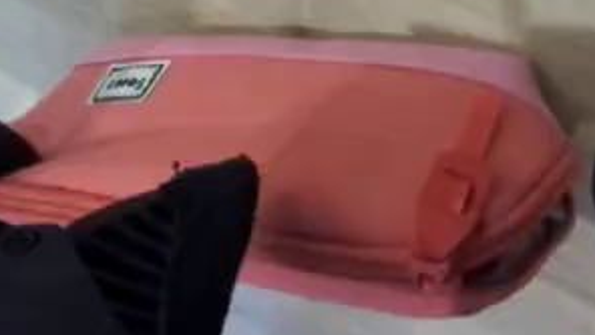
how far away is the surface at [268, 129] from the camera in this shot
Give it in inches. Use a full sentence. In this image, the depth of the surface at [268, 129] is roughly 9.6 inches.
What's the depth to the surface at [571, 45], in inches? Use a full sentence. The surface at [571, 45] is at a depth of 9.3 inches.
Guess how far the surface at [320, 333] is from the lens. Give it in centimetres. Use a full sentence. From the viewpoint of this photo, the surface at [320, 333] is 36.7 centimetres away.
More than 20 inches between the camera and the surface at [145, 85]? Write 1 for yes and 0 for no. 0
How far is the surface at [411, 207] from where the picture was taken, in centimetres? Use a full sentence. The surface at [411, 207] sits 20.3 centimetres from the camera.
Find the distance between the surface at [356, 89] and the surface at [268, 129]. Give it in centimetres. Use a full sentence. The direct distance between the surface at [356, 89] and the surface at [268, 129] works out to 3.2 centimetres.
